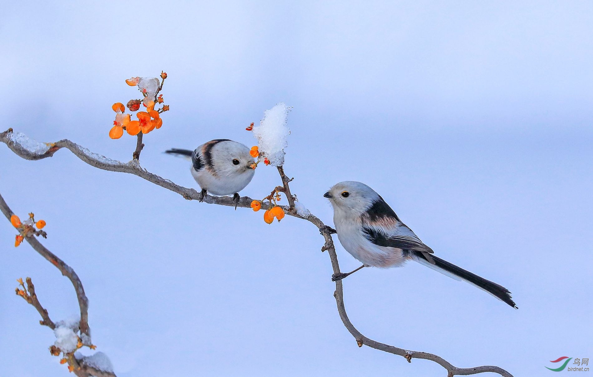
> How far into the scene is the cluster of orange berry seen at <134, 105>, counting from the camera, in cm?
37.3cm.
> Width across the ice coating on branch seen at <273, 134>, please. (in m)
0.021m.
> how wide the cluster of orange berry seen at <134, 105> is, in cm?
2.9cm.
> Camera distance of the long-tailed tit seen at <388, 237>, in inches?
16.9in.
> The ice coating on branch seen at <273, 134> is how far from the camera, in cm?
36.1cm.
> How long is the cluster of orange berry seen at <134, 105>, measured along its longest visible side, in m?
0.047m.
